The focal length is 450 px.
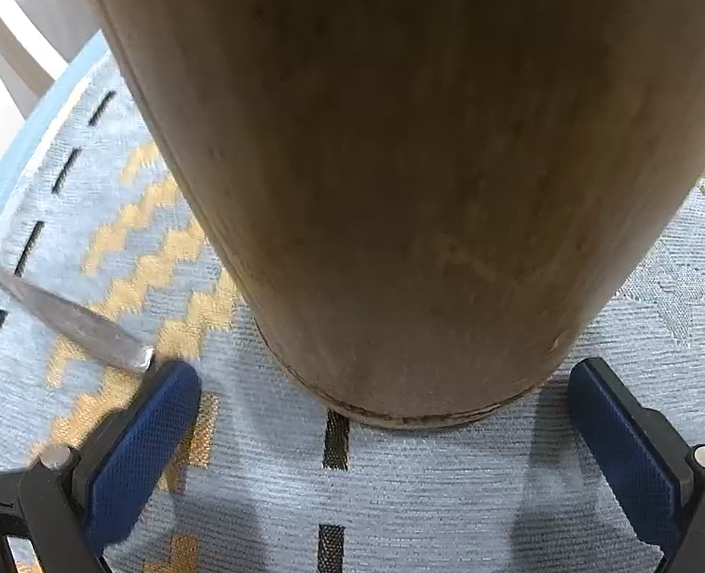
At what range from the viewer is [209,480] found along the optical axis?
0.104 meters

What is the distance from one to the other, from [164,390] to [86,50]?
0.250 meters

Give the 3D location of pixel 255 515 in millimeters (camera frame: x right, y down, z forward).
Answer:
(-24, 57, 100)

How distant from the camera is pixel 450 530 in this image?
9.5 cm

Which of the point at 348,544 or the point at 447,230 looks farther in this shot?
the point at 348,544

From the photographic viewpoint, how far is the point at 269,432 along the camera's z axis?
0.111 m

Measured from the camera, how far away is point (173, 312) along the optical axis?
12.9 centimetres

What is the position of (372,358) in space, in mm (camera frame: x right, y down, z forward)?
(3, 12, 76)

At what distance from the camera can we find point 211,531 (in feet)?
0.320

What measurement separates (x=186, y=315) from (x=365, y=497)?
0.239ft

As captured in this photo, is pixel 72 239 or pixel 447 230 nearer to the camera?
pixel 447 230

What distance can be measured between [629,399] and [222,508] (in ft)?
0.327

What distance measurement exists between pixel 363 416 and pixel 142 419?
5.0 cm

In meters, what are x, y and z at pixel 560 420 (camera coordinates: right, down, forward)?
(0.054, 0.037, 0.107)

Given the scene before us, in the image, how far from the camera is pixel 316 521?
3.88 inches

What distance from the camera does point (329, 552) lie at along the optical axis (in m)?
0.094

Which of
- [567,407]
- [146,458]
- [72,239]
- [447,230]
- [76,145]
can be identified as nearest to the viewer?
[447,230]

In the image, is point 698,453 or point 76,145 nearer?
point 698,453

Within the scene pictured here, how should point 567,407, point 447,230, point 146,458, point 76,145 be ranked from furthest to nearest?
1. point 76,145
2. point 567,407
3. point 146,458
4. point 447,230

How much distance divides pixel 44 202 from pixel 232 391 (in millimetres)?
120

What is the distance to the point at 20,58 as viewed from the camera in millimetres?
273

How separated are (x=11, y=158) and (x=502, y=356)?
0.234 metres

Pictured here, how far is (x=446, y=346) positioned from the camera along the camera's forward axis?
0.226 feet
